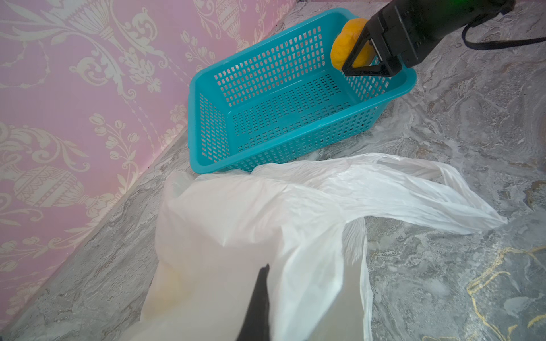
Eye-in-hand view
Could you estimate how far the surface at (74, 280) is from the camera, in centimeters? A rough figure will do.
39 centimeters

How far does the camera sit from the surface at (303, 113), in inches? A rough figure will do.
17 inches

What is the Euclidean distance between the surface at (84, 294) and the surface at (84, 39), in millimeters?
446 millimeters

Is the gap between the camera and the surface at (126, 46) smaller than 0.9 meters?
yes

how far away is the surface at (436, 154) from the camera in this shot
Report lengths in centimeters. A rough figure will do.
31 centimeters

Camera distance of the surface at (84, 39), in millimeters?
339 millimeters

